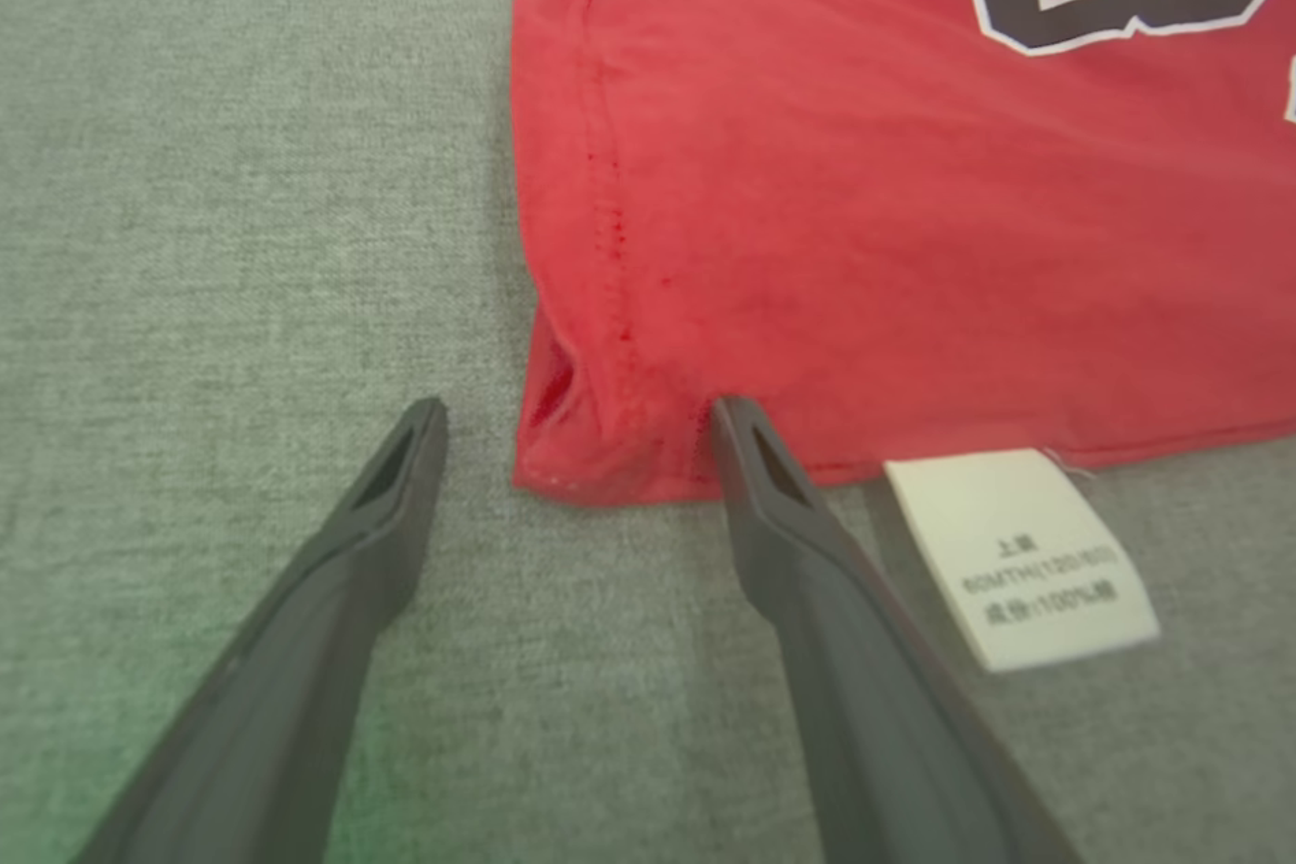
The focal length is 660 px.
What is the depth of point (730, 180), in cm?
12.2
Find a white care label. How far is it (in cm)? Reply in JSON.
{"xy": [1017, 555], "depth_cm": 9.3}
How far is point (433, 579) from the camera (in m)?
0.093
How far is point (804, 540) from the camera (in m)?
0.078
